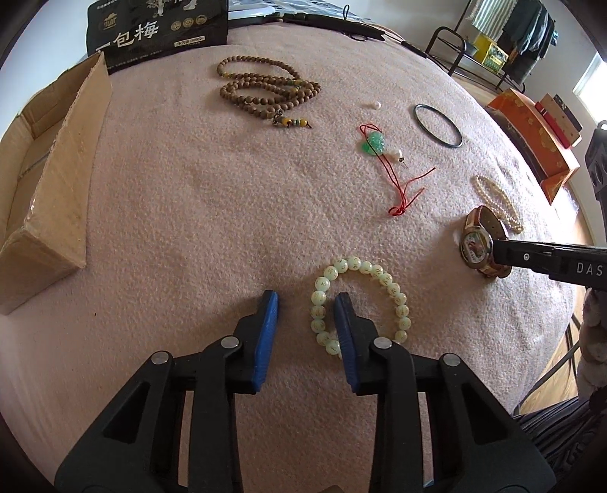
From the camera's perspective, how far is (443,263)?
0.144 metres

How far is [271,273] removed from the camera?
4.86 inches

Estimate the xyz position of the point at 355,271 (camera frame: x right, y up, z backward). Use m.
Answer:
(0.030, -0.019, -0.132)

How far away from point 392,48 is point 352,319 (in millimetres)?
510

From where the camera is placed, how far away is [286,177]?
14.9 centimetres

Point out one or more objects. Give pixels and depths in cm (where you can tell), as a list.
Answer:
- open brown cardboard box (57, 167)
- pale green bead bracelet (394, 296)
- big pinkish-brown fuzzy blanket (189, 189): 13.5 cm

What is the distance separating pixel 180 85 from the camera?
0.601 feet

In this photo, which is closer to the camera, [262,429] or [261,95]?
[262,429]

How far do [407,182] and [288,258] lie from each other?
0.353ft

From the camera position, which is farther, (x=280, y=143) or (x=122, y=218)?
(x=280, y=143)

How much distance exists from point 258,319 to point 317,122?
0.523ft

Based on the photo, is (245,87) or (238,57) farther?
(238,57)

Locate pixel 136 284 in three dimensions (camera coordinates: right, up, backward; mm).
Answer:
(-97, -26, -108)

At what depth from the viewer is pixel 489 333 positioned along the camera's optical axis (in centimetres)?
12.7

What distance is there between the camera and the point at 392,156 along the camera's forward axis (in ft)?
0.575

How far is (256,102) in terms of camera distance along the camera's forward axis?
17.1 centimetres

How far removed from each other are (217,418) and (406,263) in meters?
0.132

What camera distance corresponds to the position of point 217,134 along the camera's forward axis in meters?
0.157
